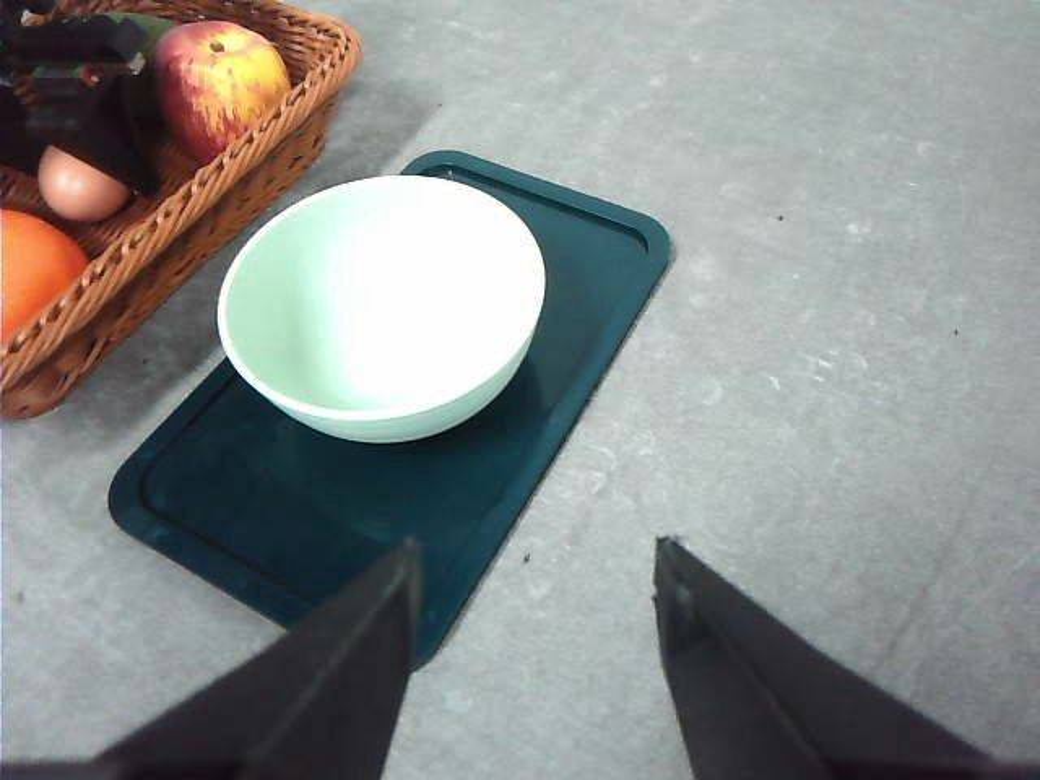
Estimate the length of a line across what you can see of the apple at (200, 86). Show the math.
Real size ≈ 6.7 cm
Edges: (164, 117), (261, 36)
Apparent size = √((261 - 164)² + (117 - 36)²) = 126 px
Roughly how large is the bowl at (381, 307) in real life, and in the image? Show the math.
Real size ≈ 13.2 cm
Edges: (235, 255), (525, 352)
Apparent size = √((525 - 235)² + (352 - 255)²) = 306 px
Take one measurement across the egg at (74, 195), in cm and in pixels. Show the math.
Real size ≈ 3.1 cm
Edges: (64, 216), (91, 165)
Apparent size = √((91 - 64)² + (216 - 165)²) = 58 px
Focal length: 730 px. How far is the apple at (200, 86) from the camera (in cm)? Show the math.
Depth = focal length × real size / apparent size = 730 × 6.7 / 126 = 38.8 cm
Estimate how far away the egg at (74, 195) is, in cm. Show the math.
Depth = focal length × real size / apparent size = 730 × 3.1 / 58 = 39.0 cm
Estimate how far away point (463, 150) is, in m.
0.45
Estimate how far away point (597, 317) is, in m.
0.37
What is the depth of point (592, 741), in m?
0.27
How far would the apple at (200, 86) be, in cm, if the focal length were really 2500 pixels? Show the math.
Depth = focal length × real size / apparent size = 2500 × 6.7 / 126 = 132.9 cm
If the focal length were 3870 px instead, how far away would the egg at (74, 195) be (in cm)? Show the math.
Depth = focal length × real size / apparent size = 3870 × 3.1 / 58 = 206.8 cm
